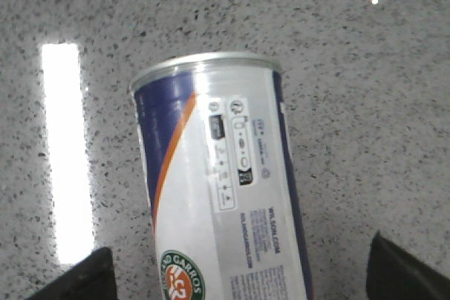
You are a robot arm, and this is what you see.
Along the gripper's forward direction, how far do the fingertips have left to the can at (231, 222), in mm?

35

